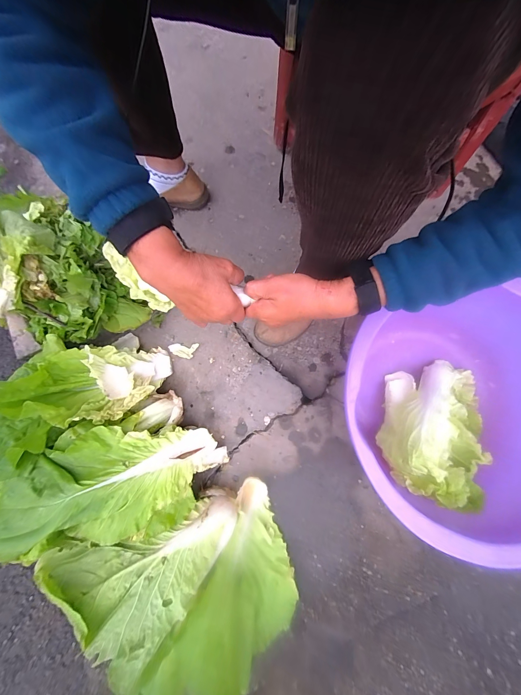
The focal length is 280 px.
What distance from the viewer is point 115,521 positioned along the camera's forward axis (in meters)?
0.413

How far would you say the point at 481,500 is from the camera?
0.443 meters

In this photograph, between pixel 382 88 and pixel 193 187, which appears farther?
pixel 193 187

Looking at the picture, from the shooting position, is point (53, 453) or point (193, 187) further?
point (193, 187)

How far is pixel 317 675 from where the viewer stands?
2.011 feet

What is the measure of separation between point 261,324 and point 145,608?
18.64 inches

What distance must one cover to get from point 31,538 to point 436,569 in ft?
2.211

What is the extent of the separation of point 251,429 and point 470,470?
1.254ft

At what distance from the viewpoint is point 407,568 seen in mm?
516

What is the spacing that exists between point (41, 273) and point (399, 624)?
1.043 m

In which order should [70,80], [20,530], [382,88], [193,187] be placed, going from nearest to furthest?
[382,88]
[70,80]
[20,530]
[193,187]

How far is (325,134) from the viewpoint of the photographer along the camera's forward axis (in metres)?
0.183

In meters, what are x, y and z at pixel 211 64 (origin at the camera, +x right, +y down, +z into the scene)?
(-0.135, -0.784, 0.765)

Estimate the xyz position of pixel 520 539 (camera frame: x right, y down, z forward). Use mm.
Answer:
(369, 273, 392)

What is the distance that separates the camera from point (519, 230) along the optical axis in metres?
0.246

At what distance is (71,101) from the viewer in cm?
22.3

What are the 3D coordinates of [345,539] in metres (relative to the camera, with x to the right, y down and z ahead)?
(0.161, 0.362, 0.521)

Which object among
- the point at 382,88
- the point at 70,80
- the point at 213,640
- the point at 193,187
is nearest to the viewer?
the point at 382,88

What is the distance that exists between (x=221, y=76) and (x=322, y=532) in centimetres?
112.7

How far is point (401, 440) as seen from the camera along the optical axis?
1.560 ft

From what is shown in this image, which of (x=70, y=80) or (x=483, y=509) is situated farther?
(x=483, y=509)

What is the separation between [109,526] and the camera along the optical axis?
0.411m

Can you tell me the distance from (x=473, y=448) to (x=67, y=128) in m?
0.667
